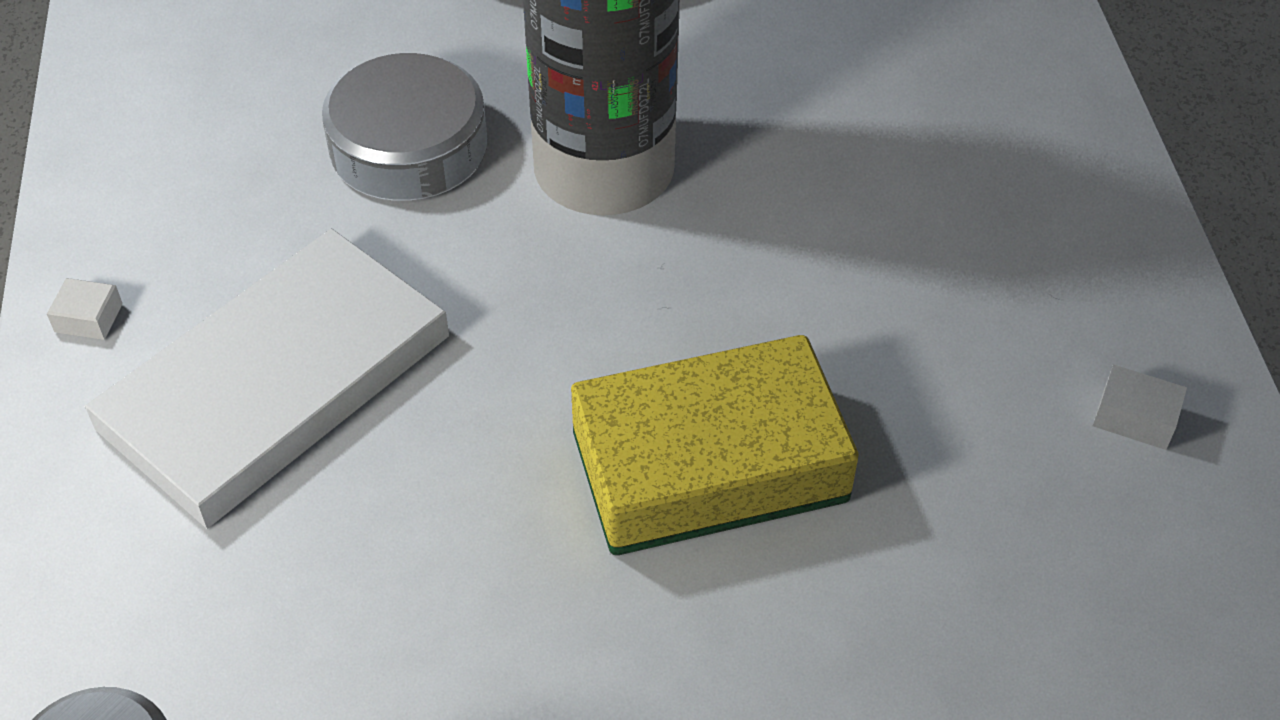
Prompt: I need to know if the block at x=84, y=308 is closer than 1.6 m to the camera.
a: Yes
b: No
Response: a

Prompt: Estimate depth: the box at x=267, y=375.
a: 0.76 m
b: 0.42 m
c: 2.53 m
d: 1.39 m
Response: a

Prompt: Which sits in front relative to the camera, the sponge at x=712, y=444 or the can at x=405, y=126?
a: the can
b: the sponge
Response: b

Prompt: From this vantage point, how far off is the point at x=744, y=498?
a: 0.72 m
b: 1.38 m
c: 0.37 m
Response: a

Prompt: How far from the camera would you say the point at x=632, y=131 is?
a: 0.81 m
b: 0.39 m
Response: a

